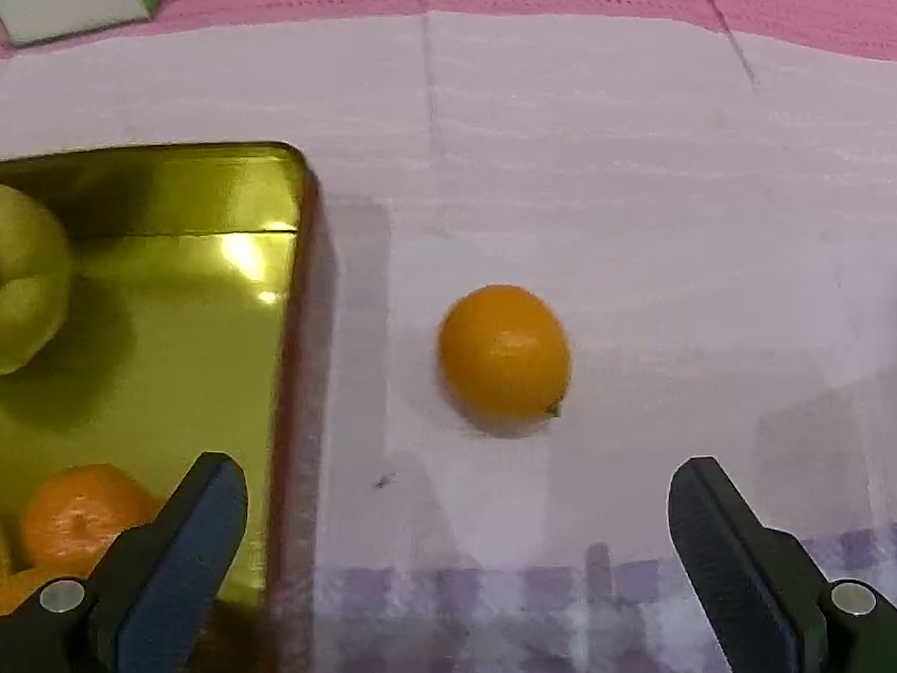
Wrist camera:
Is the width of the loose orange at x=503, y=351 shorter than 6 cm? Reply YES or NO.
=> YES
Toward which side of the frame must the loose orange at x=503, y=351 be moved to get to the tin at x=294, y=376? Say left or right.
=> left
